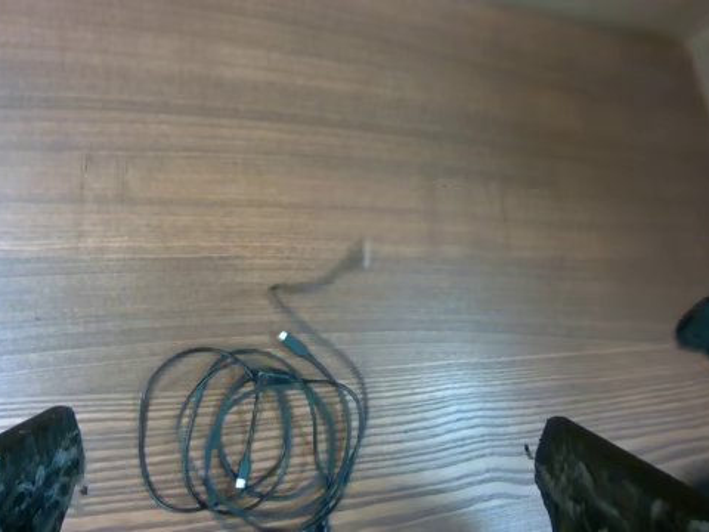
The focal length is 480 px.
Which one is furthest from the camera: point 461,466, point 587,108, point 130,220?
point 587,108

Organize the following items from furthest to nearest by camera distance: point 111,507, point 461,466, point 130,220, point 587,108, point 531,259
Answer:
point 587,108 > point 531,259 > point 461,466 > point 130,220 > point 111,507

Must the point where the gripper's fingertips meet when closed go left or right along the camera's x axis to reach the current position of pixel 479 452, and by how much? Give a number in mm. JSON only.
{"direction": "right", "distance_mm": 139}

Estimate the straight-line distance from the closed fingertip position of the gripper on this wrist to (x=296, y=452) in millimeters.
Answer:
375

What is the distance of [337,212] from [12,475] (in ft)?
1.530

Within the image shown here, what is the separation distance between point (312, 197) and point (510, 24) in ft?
1.472

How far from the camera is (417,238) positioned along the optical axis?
1.831 ft

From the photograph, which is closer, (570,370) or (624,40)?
(570,370)

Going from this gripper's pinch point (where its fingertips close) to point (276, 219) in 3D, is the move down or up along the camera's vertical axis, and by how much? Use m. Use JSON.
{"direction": "up", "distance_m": 0.082}

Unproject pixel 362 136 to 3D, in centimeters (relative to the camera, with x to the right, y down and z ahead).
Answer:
(0.8, -15.2, 56.7)

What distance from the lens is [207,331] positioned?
436 millimetres

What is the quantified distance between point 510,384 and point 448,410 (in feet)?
0.288

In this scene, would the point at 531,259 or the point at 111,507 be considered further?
the point at 531,259

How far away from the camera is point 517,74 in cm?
70.4

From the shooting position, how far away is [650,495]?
68 millimetres

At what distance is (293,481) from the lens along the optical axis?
0.432 m

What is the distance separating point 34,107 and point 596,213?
691 mm

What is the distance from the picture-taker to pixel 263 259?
47.7 cm

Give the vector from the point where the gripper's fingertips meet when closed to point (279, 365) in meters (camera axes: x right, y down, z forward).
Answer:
(-0.063, 0.062, 0.361)

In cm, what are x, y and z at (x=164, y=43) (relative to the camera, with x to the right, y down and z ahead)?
(-20.4, -23.9, 49.8)

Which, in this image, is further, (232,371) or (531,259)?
(531,259)

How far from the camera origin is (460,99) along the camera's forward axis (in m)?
0.646

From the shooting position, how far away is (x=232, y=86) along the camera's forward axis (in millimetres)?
516

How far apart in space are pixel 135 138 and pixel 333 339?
281 millimetres

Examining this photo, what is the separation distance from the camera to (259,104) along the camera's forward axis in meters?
0.523

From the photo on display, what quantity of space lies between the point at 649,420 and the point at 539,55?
527 millimetres

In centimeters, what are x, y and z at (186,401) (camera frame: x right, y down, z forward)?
(-14.9, 12.0, 41.3)
